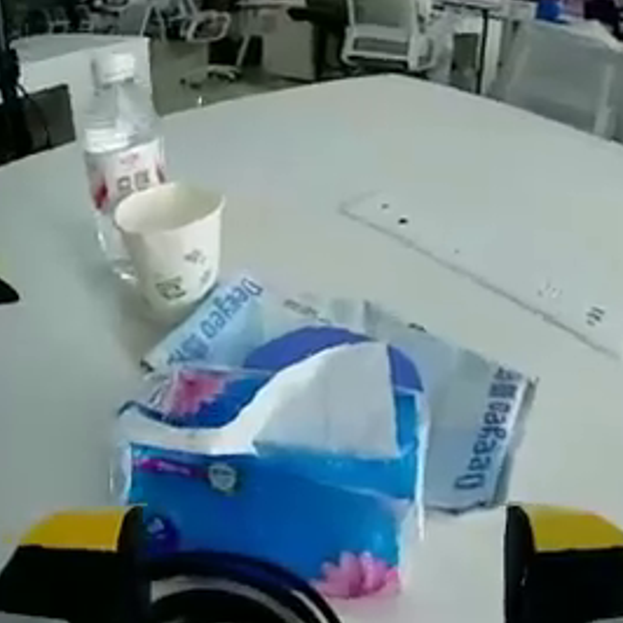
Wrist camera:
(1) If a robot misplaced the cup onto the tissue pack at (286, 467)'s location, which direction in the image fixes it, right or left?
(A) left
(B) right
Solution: A
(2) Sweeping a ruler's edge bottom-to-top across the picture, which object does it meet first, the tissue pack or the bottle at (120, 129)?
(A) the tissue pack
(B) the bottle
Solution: A
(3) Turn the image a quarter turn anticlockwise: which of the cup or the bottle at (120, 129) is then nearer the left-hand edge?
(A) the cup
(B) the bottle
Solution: B
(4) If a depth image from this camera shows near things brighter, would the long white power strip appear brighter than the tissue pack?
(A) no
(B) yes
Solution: A
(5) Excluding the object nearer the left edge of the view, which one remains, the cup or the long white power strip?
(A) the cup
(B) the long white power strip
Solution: B
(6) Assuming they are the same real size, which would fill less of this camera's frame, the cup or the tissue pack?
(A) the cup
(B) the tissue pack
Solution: A
